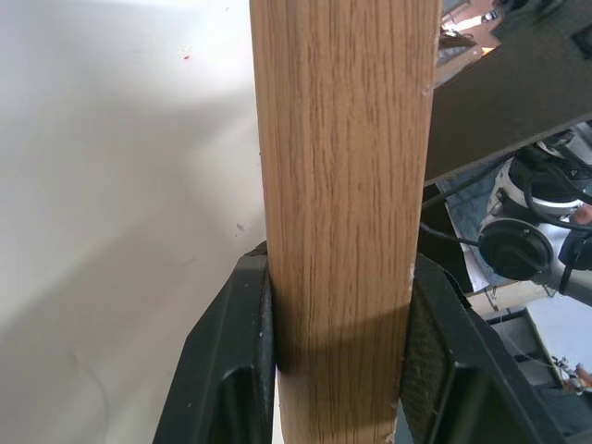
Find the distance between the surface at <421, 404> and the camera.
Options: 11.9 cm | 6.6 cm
6.6 cm
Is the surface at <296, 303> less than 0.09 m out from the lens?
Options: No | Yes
Yes
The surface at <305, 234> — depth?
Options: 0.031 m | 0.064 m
0.064 m
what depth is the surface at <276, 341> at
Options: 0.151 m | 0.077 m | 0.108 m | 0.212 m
0.077 m
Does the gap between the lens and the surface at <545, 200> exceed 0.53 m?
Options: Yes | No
No
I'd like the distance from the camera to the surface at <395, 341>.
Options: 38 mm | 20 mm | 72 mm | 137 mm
72 mm
